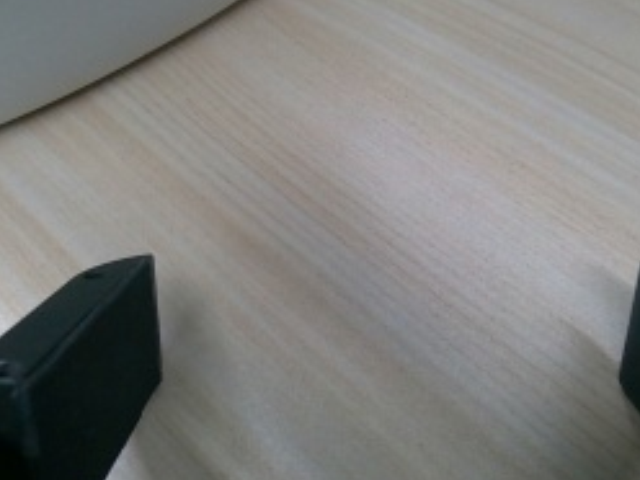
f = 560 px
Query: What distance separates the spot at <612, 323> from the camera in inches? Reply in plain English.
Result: 4.3 inches from the camera.
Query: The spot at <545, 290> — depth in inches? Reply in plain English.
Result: That's 4.4 inches.
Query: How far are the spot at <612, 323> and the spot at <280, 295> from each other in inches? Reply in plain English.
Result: Close to 2.6 inches.
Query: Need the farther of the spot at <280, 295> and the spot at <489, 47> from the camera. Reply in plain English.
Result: The spot at <489, 47>, I'd say.
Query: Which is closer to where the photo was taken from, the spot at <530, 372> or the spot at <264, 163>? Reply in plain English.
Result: Should be the spot at <530, 372>.
